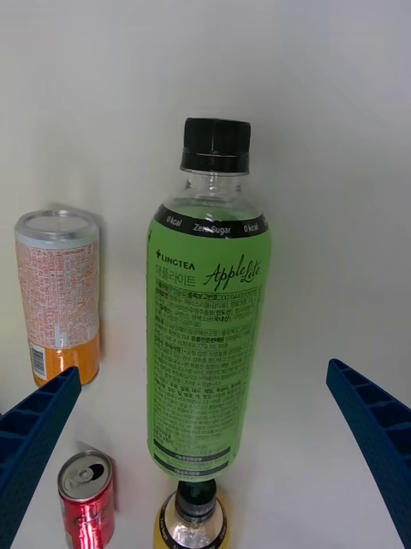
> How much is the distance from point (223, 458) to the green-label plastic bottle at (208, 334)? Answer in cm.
9.5 centimetres
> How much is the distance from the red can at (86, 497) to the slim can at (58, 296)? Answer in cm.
22.1 centimetres
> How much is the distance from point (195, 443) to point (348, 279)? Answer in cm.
12.6 centimetres
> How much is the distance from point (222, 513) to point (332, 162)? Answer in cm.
27.7 centimetres
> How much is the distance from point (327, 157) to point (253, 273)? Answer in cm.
7.0 centimetres
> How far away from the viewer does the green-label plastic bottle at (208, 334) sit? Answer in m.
0.160 metres
